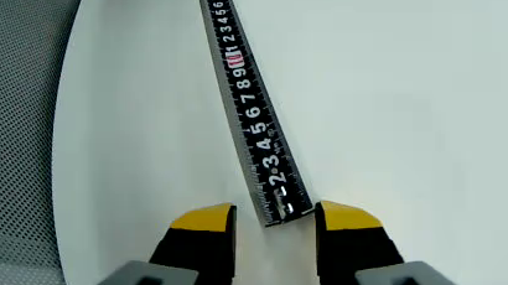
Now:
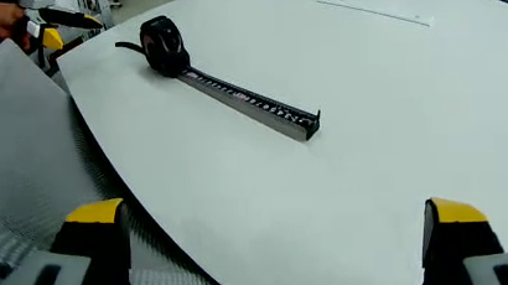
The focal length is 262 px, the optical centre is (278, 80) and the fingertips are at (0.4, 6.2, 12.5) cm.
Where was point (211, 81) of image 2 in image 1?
[222, 3]
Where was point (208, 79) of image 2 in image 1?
out of view
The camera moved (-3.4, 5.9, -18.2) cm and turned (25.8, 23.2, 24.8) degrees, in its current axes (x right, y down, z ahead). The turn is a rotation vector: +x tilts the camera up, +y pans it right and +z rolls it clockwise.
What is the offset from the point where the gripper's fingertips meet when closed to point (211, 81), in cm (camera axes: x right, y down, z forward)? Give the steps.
Same point in image 1: (222, 3)
Lens distortion: small
Without the rotation = (222, 3) rotated by (-25.8, -23.2, -24.8) degrees = (88, 182)
Disparity in x = 88 − 211 = -123 px
Pixels from centre = 88 − 278 = -190 px
Depth = (focal length × move right − pixels from centre × move ahead) ÷ disparity = (262 × (-3.4) − (-190) × (-18.2)) ÷ (-123) = (-890.8 − 3458) ÷ (-123) = -4348.8 ÷ (-123) = 35.4 cm
Right of the camera ≈ -9.3 cm
Down from the camera ≈ 0.0 cm
Offset = (right, down, depth) − fingertips = (-9.3, 0.0, 35.4) − (0.4, 6.2, 12.5) = (-9.7, -6.2, 22.9) cm
Would closing now pinch that exact spot? no
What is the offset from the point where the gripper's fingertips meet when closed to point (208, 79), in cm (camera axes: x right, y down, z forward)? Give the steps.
Same point in image 1: out of view, so can't triangulate
Depth ≈ 35.2 cm
Right of the camera ≈ -9.6 cm
Down from the camera ≈ -0.1 cm
Offset = (right, down, depth) − fingertips = (-9.6, -0.1, 35.2) − (0.4, 6.2, 12.5) = (-10.0, -6.3, 22.7) cm
Would closing now pinch that exact spot? no
